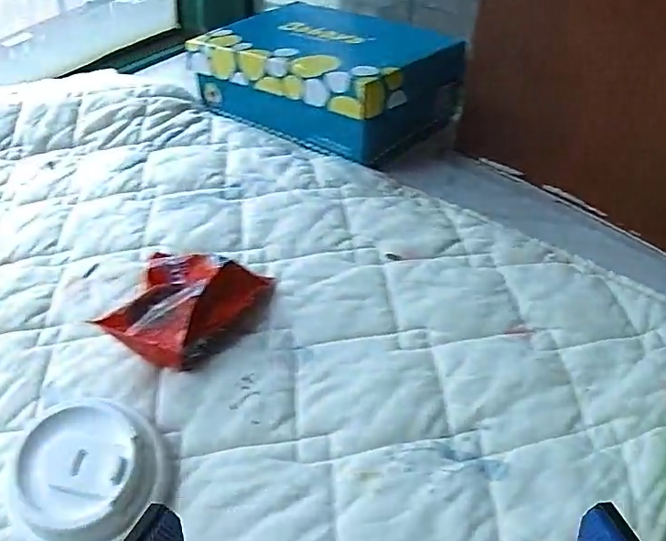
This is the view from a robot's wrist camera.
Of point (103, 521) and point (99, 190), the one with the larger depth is point (99, 190).
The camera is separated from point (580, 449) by 27 centimetres.
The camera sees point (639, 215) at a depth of 41 centimetres.
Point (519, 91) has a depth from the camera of 43 centimetres.
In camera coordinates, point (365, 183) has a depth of 45 centimetres.
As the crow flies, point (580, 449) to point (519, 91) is 29 centimetres.
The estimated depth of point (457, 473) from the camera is 26 centimetres.
